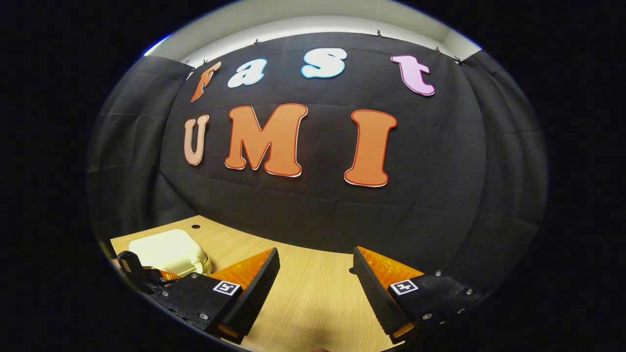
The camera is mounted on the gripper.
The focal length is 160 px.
Prompt: Let me know the depth of the spot at pixel 294,134.
Response: Close to 52.1 centimetres.

Prompt: For this image, determine the depth of the spot at pixel 368,275.
Response: The spot at pixel 368,275 sits about 9.1 centimetres away.

Prompt: Of the spot at pixel 307,277 and the spot at pixel 209,193, which has the smaller depth?
Response: The closer one is the spot at pixel 307,277.

Prompt: distance camera the spot at pixel 283,163
Response: The spot at pixel 283,163 sits about 54.8 centimetres away.

Prompt: Could you estimate how far the spot at pixel 382,76 is from the camera?
Response: 42.2 centimetres from the camera.

Prompt: How far would I have to move to get from the spot at pixel 368,275 to the spot at pixel 307,277 in a straight line?
Response: Just about 48.2 centimetres.

Prompt: how far away is the spot at pixel 353,239 from the camera in this shot
Response: Close to 57.3 centimetres.

